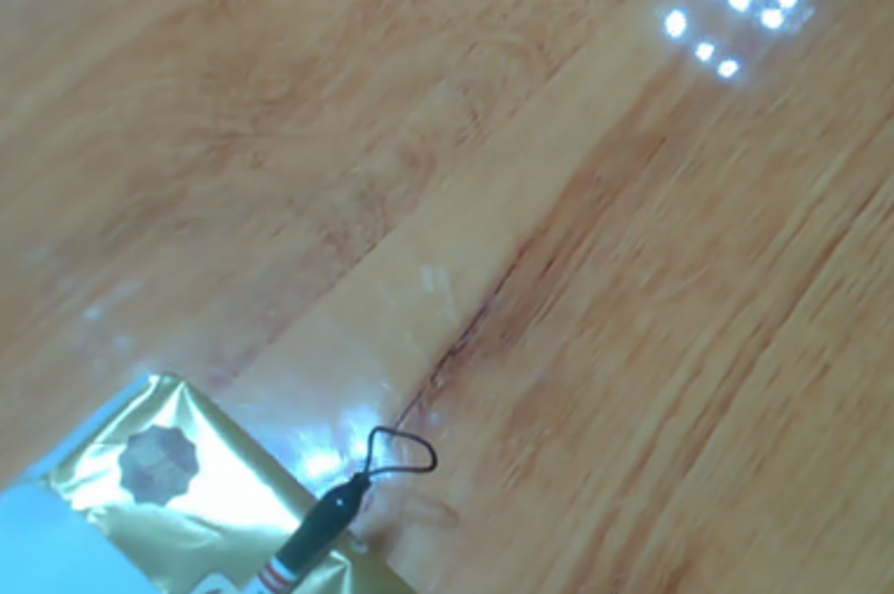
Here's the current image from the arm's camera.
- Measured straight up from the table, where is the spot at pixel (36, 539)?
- 52 millimeters
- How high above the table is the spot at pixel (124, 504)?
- 53 millimeters
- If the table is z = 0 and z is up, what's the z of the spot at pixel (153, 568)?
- 51 millimeters
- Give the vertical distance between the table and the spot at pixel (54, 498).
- 52 millimeters
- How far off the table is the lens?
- 311 millimeters
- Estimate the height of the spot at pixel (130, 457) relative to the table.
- 54 millimeters
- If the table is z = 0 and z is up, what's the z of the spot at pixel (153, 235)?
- 0 millimeters
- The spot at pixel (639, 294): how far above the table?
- 0 millimeters
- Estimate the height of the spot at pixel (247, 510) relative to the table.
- 53 millimeters
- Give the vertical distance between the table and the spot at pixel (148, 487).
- 53 millimeters
